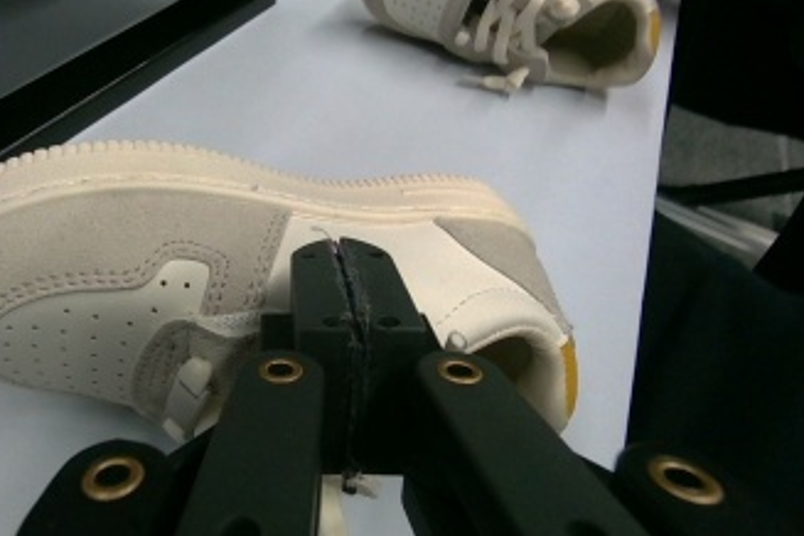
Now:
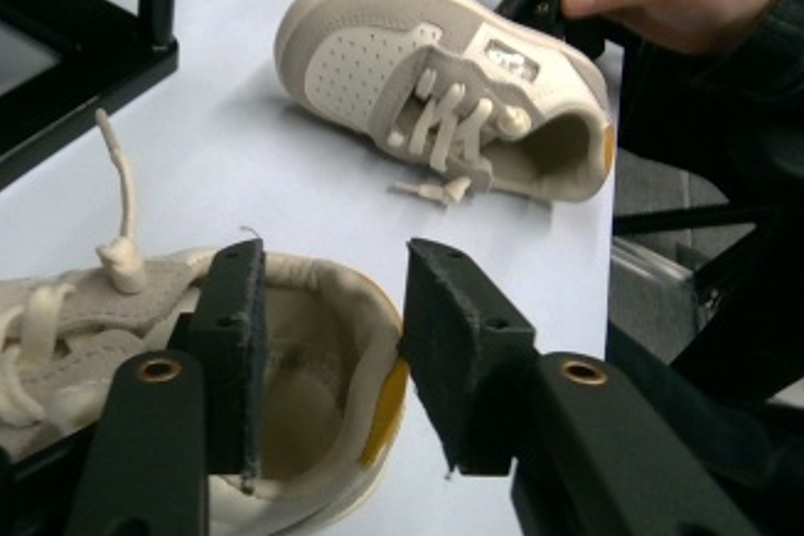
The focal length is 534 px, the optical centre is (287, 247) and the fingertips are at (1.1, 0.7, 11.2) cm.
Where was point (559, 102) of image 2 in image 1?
out of view
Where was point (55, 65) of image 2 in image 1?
[179, 0]
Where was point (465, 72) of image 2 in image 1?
out of view
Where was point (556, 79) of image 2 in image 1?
out of view
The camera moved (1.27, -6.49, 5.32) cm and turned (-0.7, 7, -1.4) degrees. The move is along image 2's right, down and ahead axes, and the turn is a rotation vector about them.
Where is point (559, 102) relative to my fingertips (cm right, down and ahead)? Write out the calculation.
Match in image 1: out of view, so can't triangulate
Depth by eye ≈ 22.0 cm
Right of the camera = (x − centre x) × depth / focal length = (559 − 287) × 22.0 / 534 = 11.2 cm
Down from the camera = (y − centre y) × depth / focal length = (102 − 247) × 22.0 / 534 = -6.0 cm
From the fingertips = (right, down, depth) − fingertips = (11.2, -6.0, 22.0) − (1.1, 0.7, 11.2) = (10.1, -6.7, 10.8) cm
Is that point where the fingertips would close? no
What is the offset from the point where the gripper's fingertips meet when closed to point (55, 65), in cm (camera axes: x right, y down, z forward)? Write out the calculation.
Match in image 1: (179, 0)
Lens distortion: small
Without the rotation = (179, 0) rotated by (0.7, -7, 1.4) degrees = (115, -20)
Disparity in y = -20 − 65 = -85 px
Pixels from centre = -20 − 247 = -267 px
Depth = (focal length × move down − pixels from centre × move ahead) / disparity = (534 × (-6.49) − (-267) × 5.32) / (-85) = (-3465.66 − (-1420.44)) / (-85) = -2045.22 / (-85) = 24.1 cm
Right of the camera ≈ -10.6 cm
Down from the camera ≈ -8.3 cm
From the fingertips = (right, down, depth) − fingertips = (-10.6, -8.3, 24.1) − (1.1, 0.7, 11.2) = (-11.7, -9.0, 12.9) cm
Is that point where the fingertips would close? no
